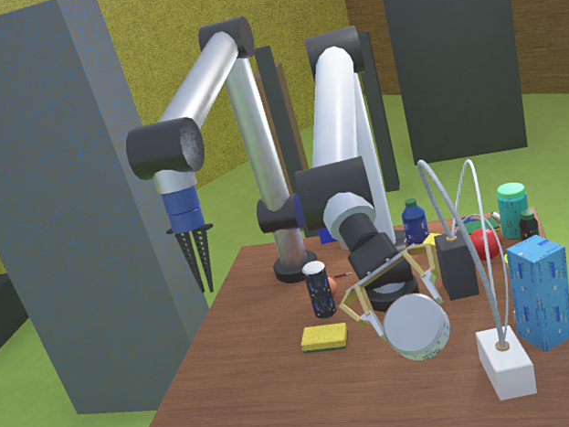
Operator: The spot at pixel x=360, y=289 and the can at x=416, y=326: distance?
A: 0.06 meters
B: 0.38 meters
C: 0.20 meters
D: 0.11 meters
Robot: D
Operator: Need depth of the can at x=416, y=326 from the camera.
A: 2.83 meters
B: 0.82 meters
C: 1.52 meters
Robot: B
Operator: What's the distance to the bottle at x=415, y=223 from the camera position?
A: 0.52 meters
B: 1.61 meters
C: 0.30 meters
D: 0.92 meters
Robot: B
Operator: As seen in the photo, which lies farther from the camera: the spot at pixel x=322, y=235 or the spot at pixel x=89, y=375?
A: the spot at pixel x=322, y=235
B: the spot at pixel x=89, y=375
Robot: B
Operator: Report the depth difference of the spot at pixel x=33, y=226 with respect to the spot at pixel x=360, y=289.
A: 0.68 meters
B: 1.27 meters
C: 2.34 meters
Robot: B
Operator: Camera-wise, the spot at pixel x=220, y=48 or the spot at pixel x=68, y=364, which is closer?
A: the spot at pixel x=68, y=364
B: the spot at pixel x=220, y=48
Robot: B
